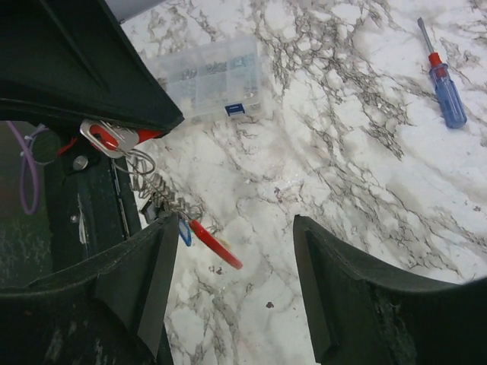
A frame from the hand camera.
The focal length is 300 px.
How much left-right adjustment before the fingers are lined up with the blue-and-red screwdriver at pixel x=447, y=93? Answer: To be in line with the blue-and-red screwdriver at pixel x=447, y=93, the fingertips should slide 28.0 centimetres right.
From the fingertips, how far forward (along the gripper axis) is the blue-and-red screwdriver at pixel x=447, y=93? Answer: The fingertips would come level with the blue-and-red screwdriver at pixel x=447, y=93 after a forward move of 27.0 centimetres.
